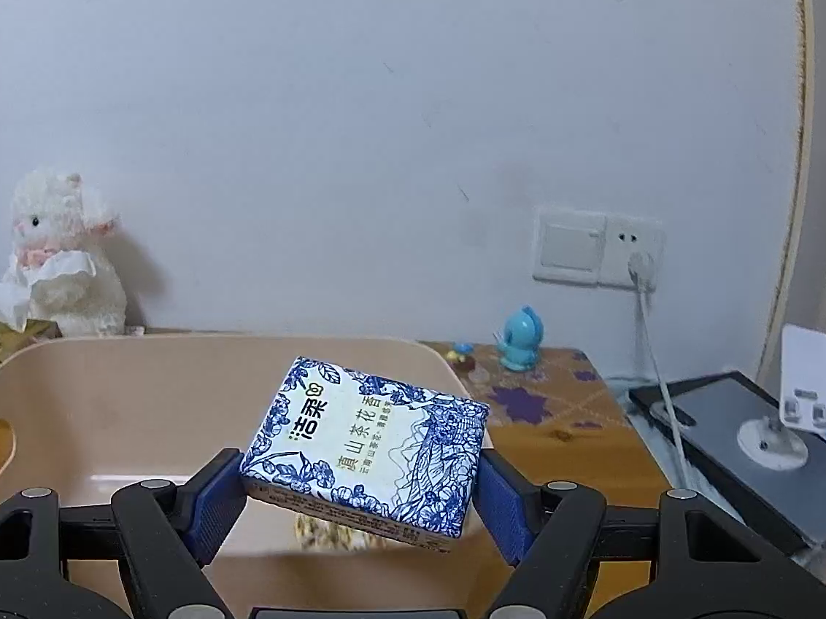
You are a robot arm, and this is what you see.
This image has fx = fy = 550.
### Suppose I rotate this shot 90° counterclockwise to make it portrait. Will the dark tablet sit higher or lower in the frame than the blue-and-white tissue pack?
Higher.

### Turning the image 90 degrees counterclockwise, in which half would the dark tablet land, top or bottom?
Top.

### Should a person facing the camera turn right to look at the basket at (131, 378)?
Yes.

### If you stood beside the camera facing the same way as the lens, which side is the white stand at (806, 378) on, left or right?
Right.

